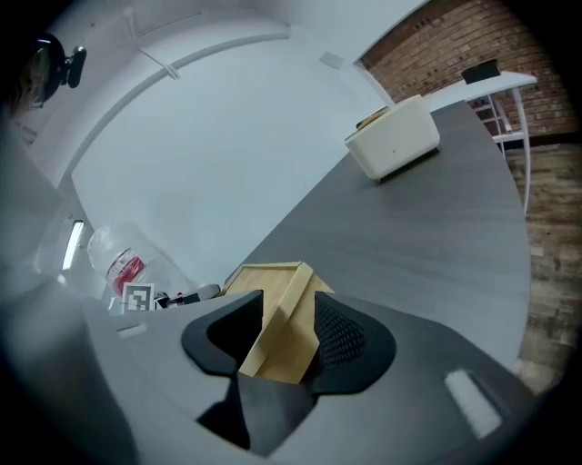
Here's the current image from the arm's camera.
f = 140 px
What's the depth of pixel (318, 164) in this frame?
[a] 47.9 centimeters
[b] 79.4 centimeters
b
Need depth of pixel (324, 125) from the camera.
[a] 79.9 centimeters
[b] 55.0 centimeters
a
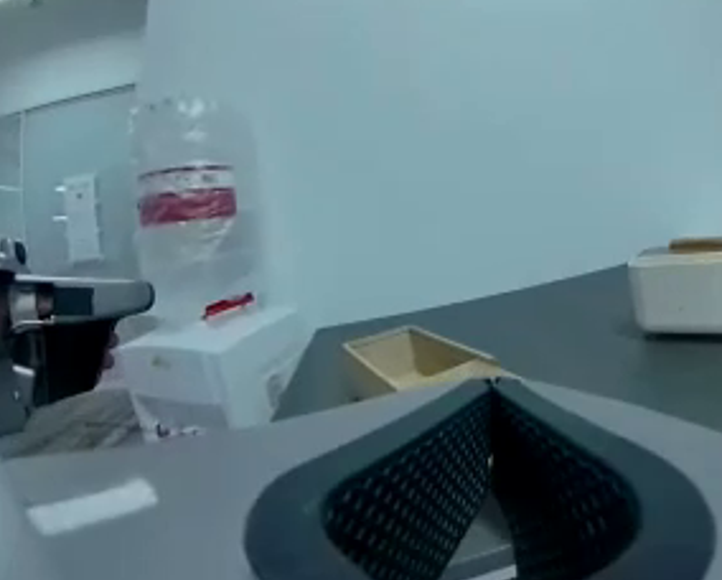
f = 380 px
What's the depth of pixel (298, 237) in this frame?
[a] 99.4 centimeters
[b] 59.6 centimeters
a
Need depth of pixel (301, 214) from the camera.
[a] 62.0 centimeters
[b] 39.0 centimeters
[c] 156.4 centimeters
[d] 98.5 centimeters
d
